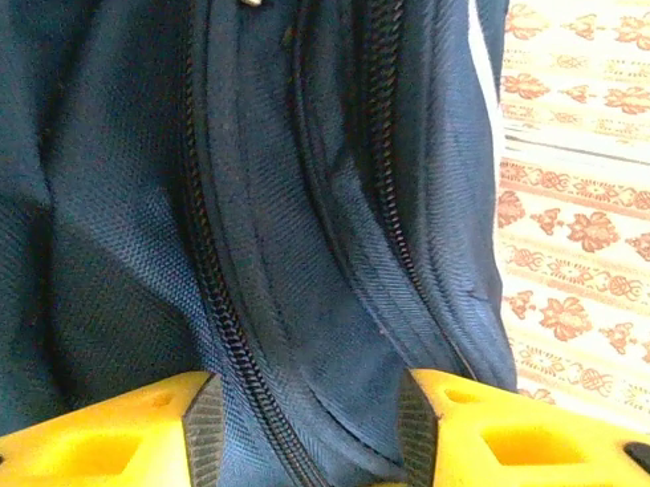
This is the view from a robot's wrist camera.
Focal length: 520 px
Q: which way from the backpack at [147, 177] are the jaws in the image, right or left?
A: Right.
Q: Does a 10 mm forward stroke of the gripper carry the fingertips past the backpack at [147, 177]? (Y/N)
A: N.
